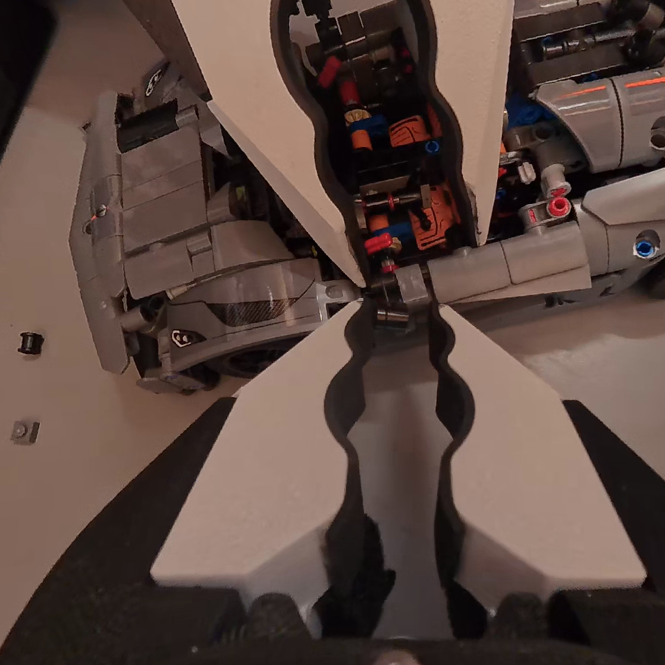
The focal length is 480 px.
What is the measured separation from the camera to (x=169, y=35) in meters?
0.120

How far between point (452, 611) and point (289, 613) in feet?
0.412

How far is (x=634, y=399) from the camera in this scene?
16.5cm

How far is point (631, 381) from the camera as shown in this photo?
0.549ft

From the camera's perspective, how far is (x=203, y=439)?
0.287 feet

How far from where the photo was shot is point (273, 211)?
17.2 cm

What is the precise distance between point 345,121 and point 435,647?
0.173m

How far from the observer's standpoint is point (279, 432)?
0.287ft

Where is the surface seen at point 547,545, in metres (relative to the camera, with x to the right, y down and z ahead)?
(0.031, 0.030, 0.062)

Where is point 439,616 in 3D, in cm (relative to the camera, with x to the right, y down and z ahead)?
(3.8, 9.9, 15.8)

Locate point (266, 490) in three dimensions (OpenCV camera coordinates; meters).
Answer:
(-0.009, 0.025, 0.076)

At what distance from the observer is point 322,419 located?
89 millimetres

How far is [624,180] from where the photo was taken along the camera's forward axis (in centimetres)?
13.4

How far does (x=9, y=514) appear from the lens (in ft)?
0.666
